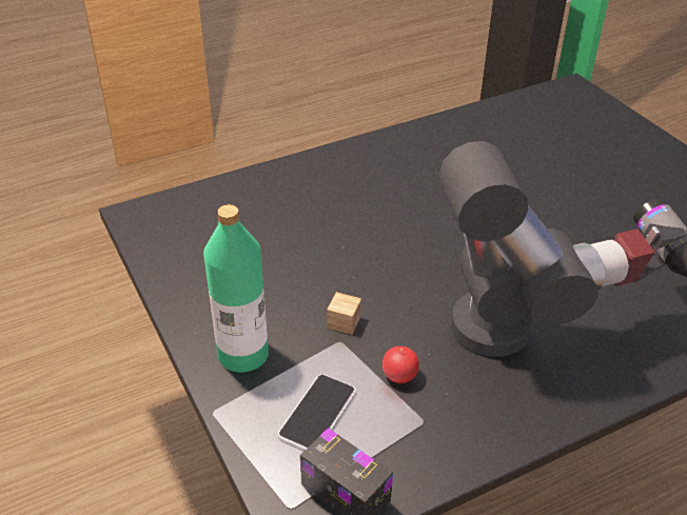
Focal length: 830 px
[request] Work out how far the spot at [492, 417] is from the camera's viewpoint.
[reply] It's roughly 133 cm from the lens.
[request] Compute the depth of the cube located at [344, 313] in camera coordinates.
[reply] 144 cm from the camera.
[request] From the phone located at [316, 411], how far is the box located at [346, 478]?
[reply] It's about 19 cm.
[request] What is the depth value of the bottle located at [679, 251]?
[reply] 138 cm.
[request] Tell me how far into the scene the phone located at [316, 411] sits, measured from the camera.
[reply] About 132 cm.
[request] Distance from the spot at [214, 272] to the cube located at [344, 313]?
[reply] Best guess: 28 cm.
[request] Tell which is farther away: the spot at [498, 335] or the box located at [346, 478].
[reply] The spot at [498, 335], it's more distant.
